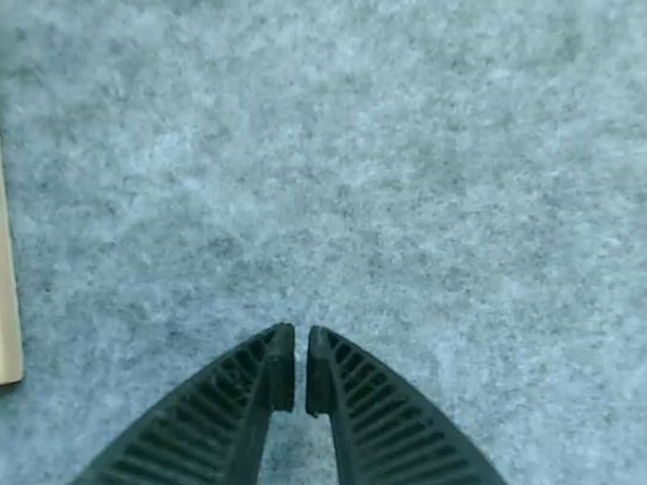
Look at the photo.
| more distant: the surface at (136,471) or the surface at (618,407) | surface at (618,407) |
| depth at the surface at (364,114) (inches) | 5.5 |
| camera range to the surface at (35,240) (inches) | 5.4 |
